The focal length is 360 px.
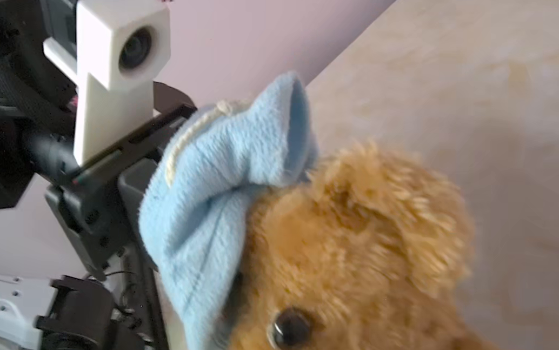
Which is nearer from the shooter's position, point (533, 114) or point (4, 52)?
point (4, 52)

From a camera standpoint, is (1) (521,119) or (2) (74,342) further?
(1) (521,119)

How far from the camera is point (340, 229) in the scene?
0.136 metres

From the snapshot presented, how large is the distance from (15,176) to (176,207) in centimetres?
17.4

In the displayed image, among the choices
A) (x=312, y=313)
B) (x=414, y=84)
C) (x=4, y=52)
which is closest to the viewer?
(x=312, y=313)

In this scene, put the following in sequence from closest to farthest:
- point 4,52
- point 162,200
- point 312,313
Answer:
1. point 312,313
2. point 162,200
3. point 4,52

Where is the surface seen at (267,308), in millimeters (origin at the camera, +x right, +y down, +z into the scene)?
(-5, 48, 137)

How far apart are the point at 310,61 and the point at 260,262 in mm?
663

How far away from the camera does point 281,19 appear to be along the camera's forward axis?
0.710m

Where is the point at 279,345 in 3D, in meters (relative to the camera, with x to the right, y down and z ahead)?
(-0.001, 0.058, 0.127)

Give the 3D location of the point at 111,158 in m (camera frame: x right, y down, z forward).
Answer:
(-0.088, -0.008, 0.182)

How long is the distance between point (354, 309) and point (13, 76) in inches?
8.53

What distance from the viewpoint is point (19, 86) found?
20.2 centimetres

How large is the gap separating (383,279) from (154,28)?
0.422ft

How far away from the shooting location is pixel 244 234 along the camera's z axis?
13.9cm

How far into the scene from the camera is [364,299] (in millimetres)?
132

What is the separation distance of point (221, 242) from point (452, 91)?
434 mm

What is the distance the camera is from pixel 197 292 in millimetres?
140

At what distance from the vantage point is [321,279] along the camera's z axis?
0.434 ft

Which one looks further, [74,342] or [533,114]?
[533,114]

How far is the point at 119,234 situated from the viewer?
0.190m

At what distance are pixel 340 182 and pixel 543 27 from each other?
1.514 ft

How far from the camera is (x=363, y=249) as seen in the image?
0.134 meters
